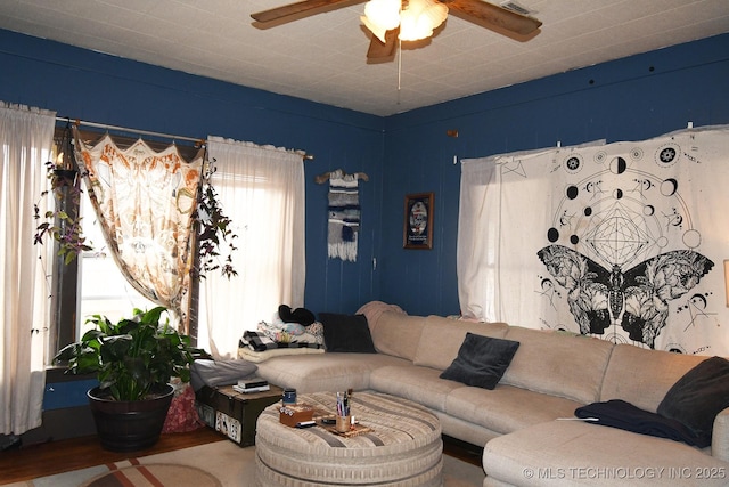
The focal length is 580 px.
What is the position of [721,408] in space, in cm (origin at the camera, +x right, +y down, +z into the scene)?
(169, 78, 274)

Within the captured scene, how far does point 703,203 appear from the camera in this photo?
346 centimetres

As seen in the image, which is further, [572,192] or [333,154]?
[333,154]

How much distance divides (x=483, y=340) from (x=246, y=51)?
8.48ft

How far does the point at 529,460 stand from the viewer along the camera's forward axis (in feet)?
8.41

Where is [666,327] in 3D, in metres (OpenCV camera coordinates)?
(1.89, 0.53, 3.62)

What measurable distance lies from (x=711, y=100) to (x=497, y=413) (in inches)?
89.3

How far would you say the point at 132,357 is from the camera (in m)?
3.63

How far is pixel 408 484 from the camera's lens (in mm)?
2809

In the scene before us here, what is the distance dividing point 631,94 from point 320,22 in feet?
6.95

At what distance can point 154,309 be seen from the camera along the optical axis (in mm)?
3990

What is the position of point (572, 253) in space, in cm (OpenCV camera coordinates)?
(147, 7, 410)

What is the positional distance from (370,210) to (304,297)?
111 cm

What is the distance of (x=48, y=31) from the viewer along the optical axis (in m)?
3.73

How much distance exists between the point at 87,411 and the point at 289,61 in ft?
9.31

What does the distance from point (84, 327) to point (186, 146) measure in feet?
5.05

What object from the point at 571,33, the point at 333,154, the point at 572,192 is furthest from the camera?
the point at 333,154

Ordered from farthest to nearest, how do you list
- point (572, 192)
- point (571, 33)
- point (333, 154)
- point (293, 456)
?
point (333, 154), point (572, 192), point (571, 33), point (293, 456)

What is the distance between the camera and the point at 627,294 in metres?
3.81

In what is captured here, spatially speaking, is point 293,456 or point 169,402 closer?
point 293,456

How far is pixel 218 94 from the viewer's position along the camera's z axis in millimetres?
4676

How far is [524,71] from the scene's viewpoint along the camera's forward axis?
13.9ft
